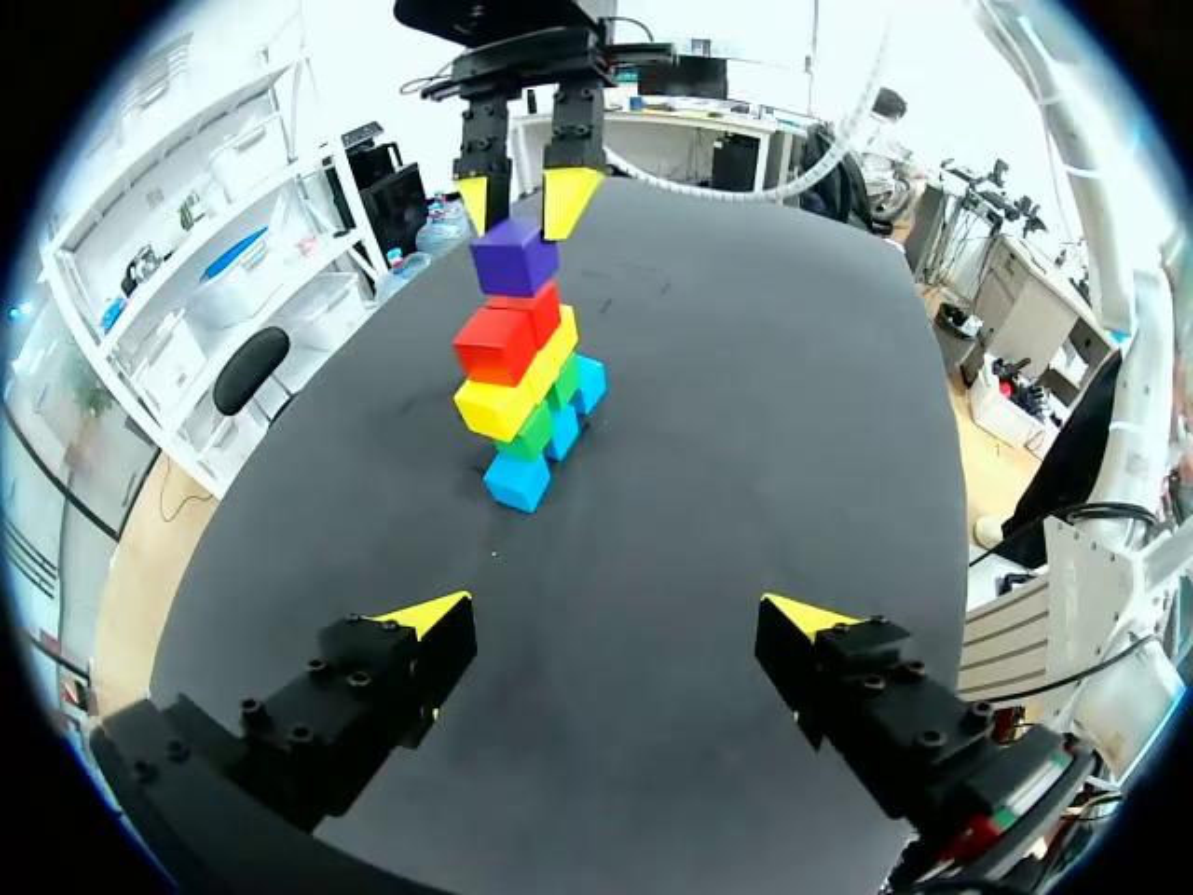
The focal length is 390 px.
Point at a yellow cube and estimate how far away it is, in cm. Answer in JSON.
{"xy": [494, 411], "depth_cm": 19.6}
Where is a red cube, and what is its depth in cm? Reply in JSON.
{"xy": [494, 344], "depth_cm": 18.0}
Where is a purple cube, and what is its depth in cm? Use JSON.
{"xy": [515, 260], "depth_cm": 16.0}
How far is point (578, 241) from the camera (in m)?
0.479
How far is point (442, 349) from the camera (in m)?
0.362
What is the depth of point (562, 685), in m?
0.194
